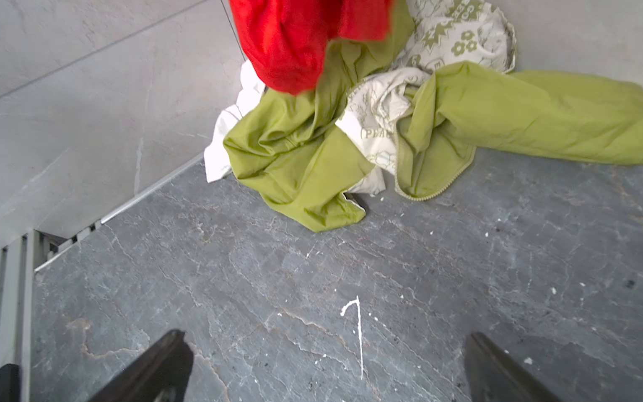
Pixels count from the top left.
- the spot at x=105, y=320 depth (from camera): 36.0 centimeters
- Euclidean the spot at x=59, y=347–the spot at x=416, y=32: 60.2 centimeters
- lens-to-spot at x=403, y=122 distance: 35.4 centimeters
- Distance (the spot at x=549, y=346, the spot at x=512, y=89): 24.5 centimeters
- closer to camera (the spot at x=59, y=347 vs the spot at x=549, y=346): the spot at x=549, y=346
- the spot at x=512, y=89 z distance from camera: 30.9 centimeters
